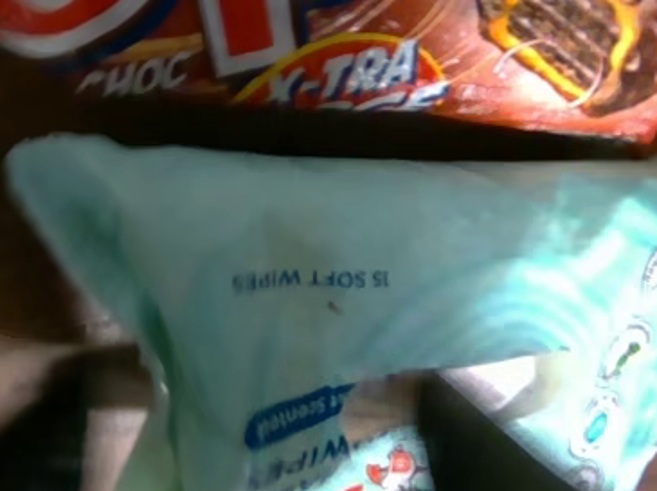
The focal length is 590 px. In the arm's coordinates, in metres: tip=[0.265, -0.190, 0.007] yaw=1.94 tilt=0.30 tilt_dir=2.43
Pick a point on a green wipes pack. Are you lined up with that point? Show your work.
Green wipes pack: pixel (303, 277)
Where the gripper would land: (243, 387)
Error right in the image: about 0.004 m
Error up in the image: about 0.026 m
Image right, in the arm's axes = (cos(yaw), sin(yaw)) = (cos(1.94), sin(1.94)) = (-0.361, 0.933)
Image up, in the arm's axes = (-sin(yaw), cos(yaw)) = (-0.933, -0.361)
Move = error right * image right + error up * image up = 0.004 * (-0.361, 0.933) + 0.026 * (-0.933, -0.361) = (-0.026, -0.006) m
Target = tip + move = (0.265, -0.190) + (-0.026, -0.006) = (0.239, -0.196) m
Distance to move = sqrt((-0.026)^2 + (-0.006)^2) = 0.027 m
Lined up (within 0.02 m)? 0.027 >= 0.02, so no
